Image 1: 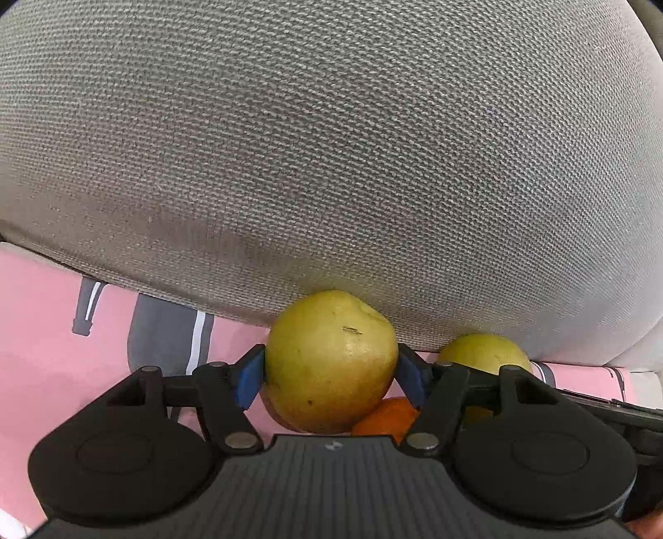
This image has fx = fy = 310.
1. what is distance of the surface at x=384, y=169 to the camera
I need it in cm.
The camera is 10.5 cm from the surface at x=384, y=169.
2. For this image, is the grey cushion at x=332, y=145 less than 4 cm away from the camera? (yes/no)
No
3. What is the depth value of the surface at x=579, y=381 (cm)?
Close to 25.1 cm.
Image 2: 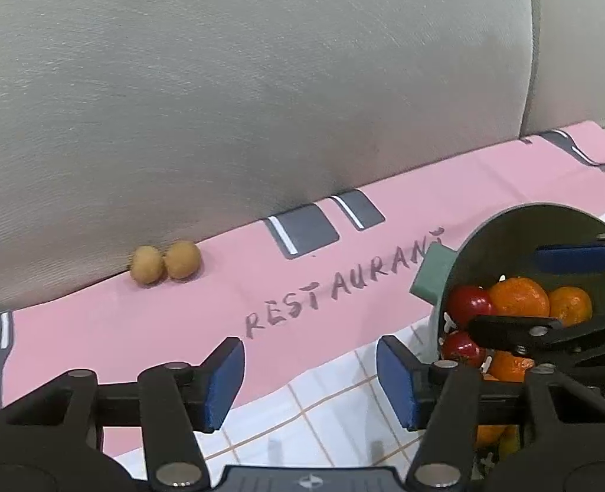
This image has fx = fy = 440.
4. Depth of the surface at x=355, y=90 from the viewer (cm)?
31.3 cm or so.
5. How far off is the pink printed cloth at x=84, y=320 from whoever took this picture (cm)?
It's about 28.8 cm away.
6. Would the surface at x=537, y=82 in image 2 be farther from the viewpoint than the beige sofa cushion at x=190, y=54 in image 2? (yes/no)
Yes
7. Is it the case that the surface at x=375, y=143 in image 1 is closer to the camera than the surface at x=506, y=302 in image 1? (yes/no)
Yes
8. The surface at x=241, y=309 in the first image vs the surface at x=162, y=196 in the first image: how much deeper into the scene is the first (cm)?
Just about 5.1 cm.
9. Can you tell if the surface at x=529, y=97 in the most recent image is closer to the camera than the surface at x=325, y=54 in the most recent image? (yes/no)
No
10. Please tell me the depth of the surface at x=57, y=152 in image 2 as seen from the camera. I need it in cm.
24.8 cm or so.
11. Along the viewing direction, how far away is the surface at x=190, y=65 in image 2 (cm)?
The depth is 25.8 cm.
